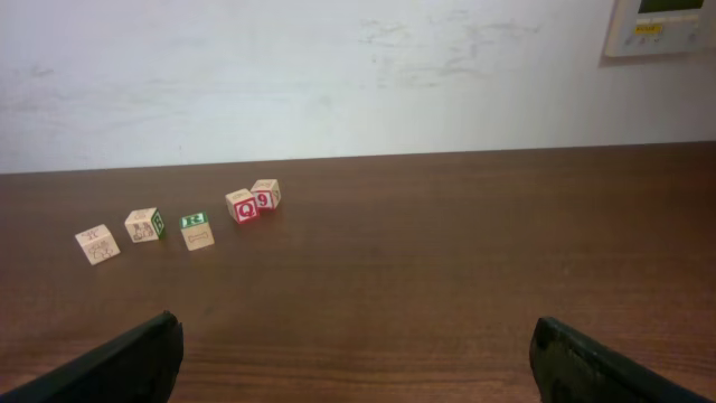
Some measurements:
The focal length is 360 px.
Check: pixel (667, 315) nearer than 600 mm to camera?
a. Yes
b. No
a.
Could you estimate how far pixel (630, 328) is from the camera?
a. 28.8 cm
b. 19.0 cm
a.
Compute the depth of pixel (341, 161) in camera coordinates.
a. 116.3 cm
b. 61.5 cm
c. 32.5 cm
b.
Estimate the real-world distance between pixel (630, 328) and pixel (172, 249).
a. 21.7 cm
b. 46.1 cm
b.
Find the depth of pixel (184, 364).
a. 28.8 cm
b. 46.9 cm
a.
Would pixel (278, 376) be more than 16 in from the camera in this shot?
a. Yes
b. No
b.
